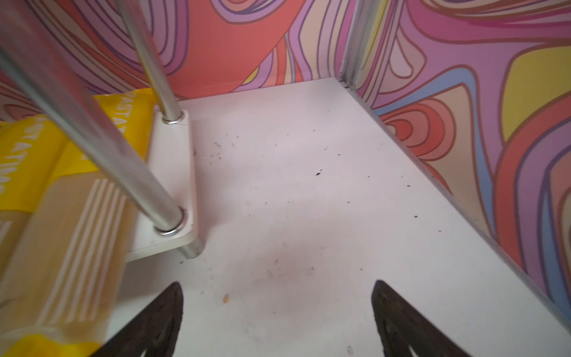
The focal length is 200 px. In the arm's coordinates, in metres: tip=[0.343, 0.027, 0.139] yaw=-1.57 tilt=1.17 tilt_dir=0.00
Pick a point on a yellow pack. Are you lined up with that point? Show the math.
Yellow pack: at (128, 108)
Where the gripper would land, going straight down: (273, 326)
Gap right in the picture ~ -0.182 m
Gap up in the picture ~ 0.207 m
Picture right, in the arm's axes = (cos(yaw), sin(yaw)) = (cos(-1.57), sin(-1.57)) = (0.001, -1.000)
Picture up, in the arm's axes = (-sin(yaw), cos(yaw)) = (1.000, 0.001)
Move = gap right * picture right + gap up * picture up = -0.182 * (0.001, -1.000) + 0.207 * (1.000, 0.001) = (0.207, 0.182) m
Target = tip + move = (0.343, 0.027) + (0.207, 0.182) = (0.550, 0.209) m
Distance to move = sqrt(0.207**2 + 0.182**2) = 0.276 m
Lined up (within 0.02 m)? 0.276 >= 0.02, so no
